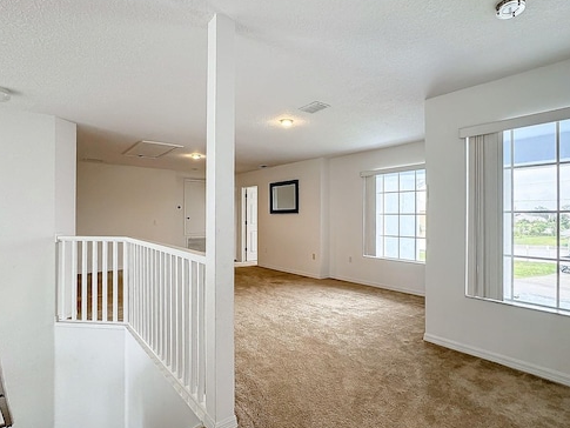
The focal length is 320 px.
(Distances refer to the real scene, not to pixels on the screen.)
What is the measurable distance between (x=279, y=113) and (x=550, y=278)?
2.78 metres

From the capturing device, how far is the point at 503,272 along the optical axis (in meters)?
2.55

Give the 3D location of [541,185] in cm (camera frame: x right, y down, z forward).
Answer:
(199, -22, 244)

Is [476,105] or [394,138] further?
[394,138]

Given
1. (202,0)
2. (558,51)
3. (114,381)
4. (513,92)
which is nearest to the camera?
(202,0)

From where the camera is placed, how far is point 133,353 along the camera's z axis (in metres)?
3.19

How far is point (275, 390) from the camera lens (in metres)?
2.17

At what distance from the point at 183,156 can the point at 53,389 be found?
382cm

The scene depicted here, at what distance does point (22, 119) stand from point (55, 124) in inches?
11.0

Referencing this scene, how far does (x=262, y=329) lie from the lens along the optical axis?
10.9 feet

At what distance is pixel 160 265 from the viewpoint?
255 centimetres

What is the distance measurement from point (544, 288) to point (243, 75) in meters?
2.82

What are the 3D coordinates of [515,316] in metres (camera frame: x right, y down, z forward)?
(1.78, 0.79, 2.45)

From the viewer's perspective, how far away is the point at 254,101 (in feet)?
10.1

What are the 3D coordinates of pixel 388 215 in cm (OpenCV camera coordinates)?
(170, 3, 523)

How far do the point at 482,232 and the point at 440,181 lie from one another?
56cm

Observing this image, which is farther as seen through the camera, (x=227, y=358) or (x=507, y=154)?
(x=507, y=154)

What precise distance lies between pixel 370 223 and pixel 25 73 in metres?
4.65

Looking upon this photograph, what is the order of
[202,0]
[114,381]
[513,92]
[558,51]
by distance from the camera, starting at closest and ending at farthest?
[202,0]
[558,51]
[513,92]
[114,381]

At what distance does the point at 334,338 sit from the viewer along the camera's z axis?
3059 millimetres

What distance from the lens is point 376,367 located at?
247 centimetres

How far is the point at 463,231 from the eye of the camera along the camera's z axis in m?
2.72

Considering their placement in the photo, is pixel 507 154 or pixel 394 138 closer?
pixel 507 154
